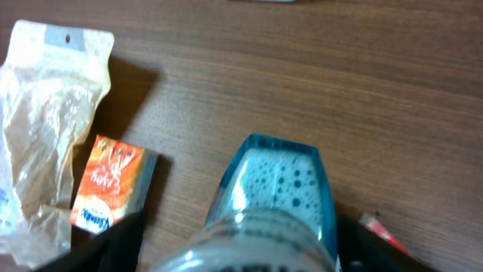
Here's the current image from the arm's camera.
Prompt: What depth does the camera see the white packet located at column 54, row 72 at? Roughly is fine.
Response: 23 cm

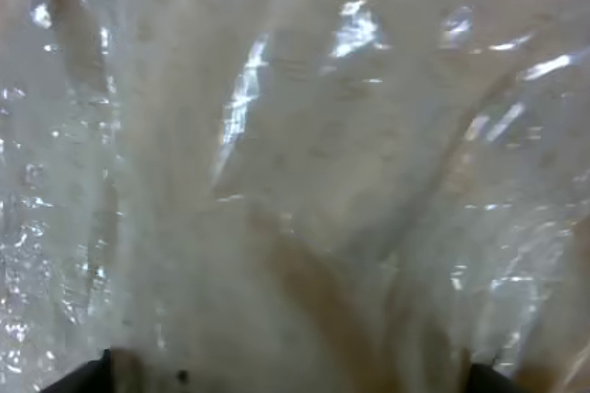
Prompt: What depth does the camera see the wrapper located at column 324, row 180 at? Roughly is fine.
Response: 10 cm

